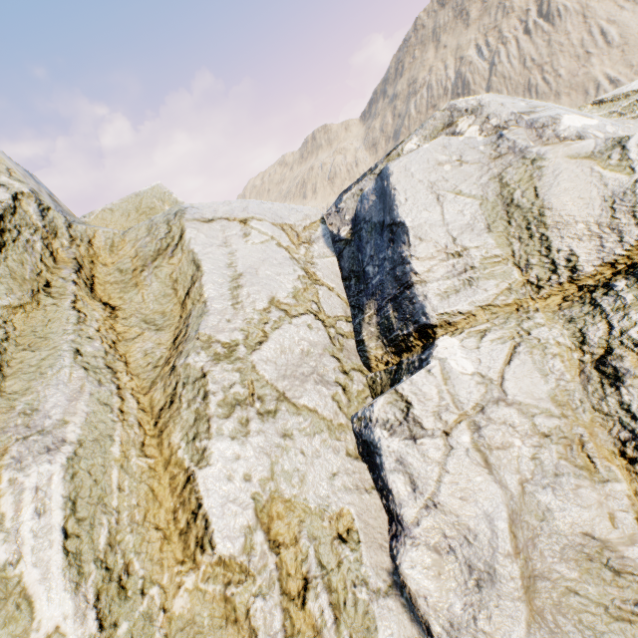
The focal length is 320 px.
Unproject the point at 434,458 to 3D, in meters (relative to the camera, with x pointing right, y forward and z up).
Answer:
(1.23, 3.40, -1.48)

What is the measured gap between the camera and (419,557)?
3.14 metres

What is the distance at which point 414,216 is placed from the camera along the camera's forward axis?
4676 mm

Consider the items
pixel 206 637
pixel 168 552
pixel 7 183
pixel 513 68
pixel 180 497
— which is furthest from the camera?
pixel 513 68

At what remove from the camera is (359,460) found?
399cm

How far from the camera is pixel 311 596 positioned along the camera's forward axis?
2.85m

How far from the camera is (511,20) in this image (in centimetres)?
5238

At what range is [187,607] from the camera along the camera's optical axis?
280 centimetres

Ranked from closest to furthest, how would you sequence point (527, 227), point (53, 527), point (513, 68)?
1. point (53, 527)
2. point (527, 227)
3. point (513, 68)

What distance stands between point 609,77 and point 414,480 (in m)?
58.0

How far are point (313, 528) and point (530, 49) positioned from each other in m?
69.7

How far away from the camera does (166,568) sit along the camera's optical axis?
2873 millimetres

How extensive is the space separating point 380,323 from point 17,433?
4.42 m

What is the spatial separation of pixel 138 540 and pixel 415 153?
20.2 feet

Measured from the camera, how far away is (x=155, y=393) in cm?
396

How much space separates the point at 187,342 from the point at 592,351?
4767mm

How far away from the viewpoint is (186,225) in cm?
563

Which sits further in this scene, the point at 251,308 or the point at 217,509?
the point at 251,308

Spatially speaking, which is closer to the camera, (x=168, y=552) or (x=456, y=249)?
(x=168, y=552)

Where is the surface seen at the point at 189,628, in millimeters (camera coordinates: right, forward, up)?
(-1101, 2721, -2640)

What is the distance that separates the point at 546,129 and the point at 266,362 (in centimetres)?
533

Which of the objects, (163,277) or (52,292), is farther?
(163,277)

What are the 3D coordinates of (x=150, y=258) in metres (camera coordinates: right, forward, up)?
(-2.92, 5.50, 1.04)
